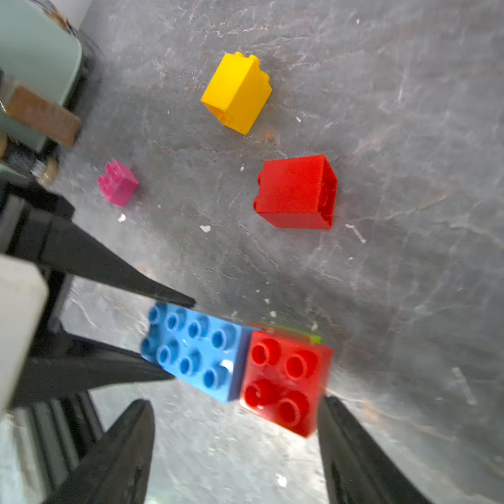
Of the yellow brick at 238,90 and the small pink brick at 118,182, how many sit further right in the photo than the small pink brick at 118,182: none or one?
one
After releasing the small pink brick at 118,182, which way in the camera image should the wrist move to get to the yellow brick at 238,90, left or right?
right
